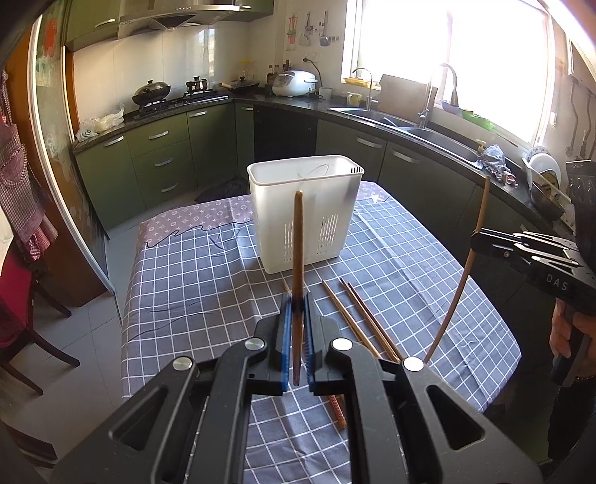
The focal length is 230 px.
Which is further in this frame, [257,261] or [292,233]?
[257,261]

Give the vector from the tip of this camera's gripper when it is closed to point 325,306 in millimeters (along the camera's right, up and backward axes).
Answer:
(41, -53, -180)

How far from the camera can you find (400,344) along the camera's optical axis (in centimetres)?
26.6

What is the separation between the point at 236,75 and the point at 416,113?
5.776 feet

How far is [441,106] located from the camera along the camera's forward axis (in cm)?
96.0

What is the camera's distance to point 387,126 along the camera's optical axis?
2.845 feet

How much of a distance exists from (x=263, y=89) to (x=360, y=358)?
2.15m

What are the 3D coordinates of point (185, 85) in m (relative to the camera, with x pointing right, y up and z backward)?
(-1.003, 1.436, -1.534)

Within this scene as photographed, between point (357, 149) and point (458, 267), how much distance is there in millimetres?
764

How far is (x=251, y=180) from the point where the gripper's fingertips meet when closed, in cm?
16.8

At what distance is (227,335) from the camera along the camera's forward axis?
0.888 ft

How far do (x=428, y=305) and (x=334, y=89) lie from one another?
1.69 meters

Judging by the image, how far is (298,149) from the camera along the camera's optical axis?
126.2cm

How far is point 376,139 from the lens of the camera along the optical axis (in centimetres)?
85.9

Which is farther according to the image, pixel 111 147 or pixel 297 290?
pixel 111 147

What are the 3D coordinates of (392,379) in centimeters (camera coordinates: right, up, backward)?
(3.4, -4.8, -6.6)

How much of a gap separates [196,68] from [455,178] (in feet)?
7.18

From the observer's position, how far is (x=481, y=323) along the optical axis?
27.7 cm

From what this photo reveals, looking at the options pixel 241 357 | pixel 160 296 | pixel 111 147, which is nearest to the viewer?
pixel 241 357

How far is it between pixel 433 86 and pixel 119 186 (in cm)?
212.4

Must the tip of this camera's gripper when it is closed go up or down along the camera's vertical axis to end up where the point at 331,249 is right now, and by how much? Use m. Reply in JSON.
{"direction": "up", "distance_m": 0.026}

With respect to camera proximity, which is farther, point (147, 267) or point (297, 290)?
point (147, 267)

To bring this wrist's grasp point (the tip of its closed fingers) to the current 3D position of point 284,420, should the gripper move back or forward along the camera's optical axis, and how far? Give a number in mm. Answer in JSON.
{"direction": "forward", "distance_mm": 65}

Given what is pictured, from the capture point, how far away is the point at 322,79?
4.739 feet

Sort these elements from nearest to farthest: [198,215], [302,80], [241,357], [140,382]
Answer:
[241,357] → [140,382] → [198,215] → [302,80]

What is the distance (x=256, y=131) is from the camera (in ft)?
4.82

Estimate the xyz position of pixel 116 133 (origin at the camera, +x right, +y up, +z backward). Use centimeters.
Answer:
(-117.9, 72.3, -102.3)
